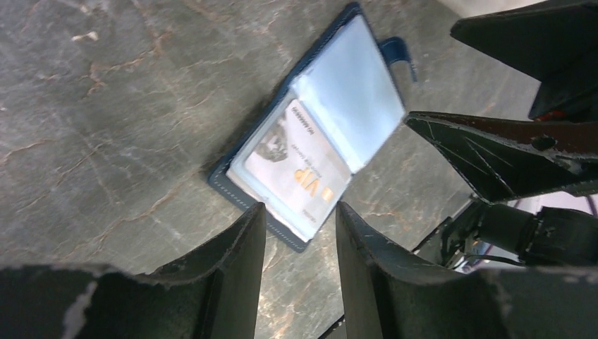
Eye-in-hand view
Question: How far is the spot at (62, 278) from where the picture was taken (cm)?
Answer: 3.5

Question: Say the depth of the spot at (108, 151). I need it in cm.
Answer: 14.4

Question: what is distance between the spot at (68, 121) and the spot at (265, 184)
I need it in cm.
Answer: 10.2

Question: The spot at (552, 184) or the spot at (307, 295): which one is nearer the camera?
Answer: spot at (552, 184)

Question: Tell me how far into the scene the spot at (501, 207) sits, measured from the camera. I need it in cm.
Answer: 43.3

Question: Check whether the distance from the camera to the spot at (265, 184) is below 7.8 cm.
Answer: Nope

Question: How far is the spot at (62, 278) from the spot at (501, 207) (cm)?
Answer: 50.6

